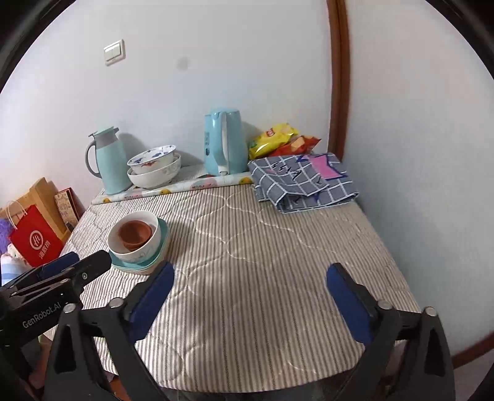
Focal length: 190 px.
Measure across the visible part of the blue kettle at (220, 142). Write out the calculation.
Real size ~ 12.7 cm
Endpoints: (204, 142), (246, 142)
Size in the image = 246 - 204 = 42 px
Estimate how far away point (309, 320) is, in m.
0.26
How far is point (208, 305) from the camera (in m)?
0.28
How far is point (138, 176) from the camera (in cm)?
49.3
